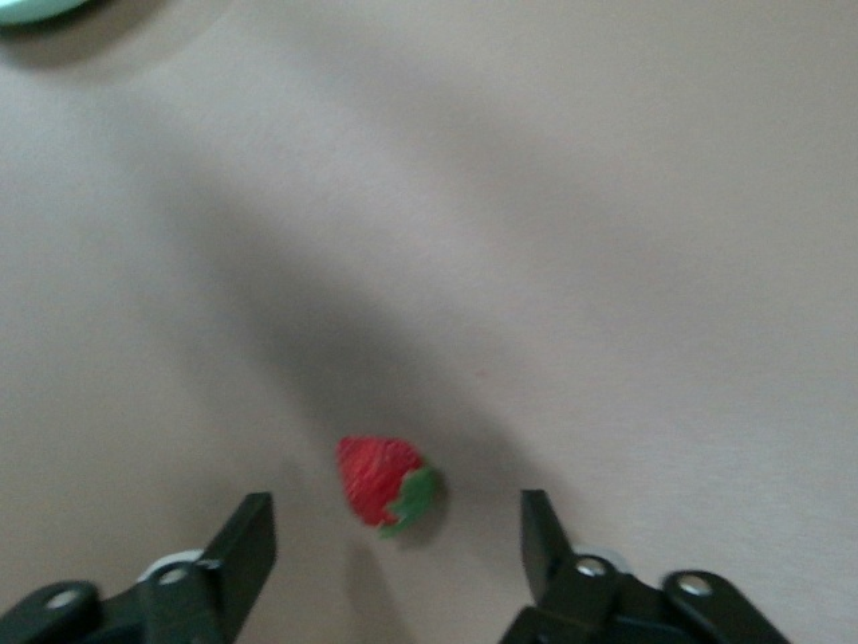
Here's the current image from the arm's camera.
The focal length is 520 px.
Lining the jaws up with the strawberry at (385, 485) requires a translation of 4 millimetres to the left and 7 millimetres up.
For the fingertips to be even with the strawberry at (385, 485), the arm must advance 6 millimetres.
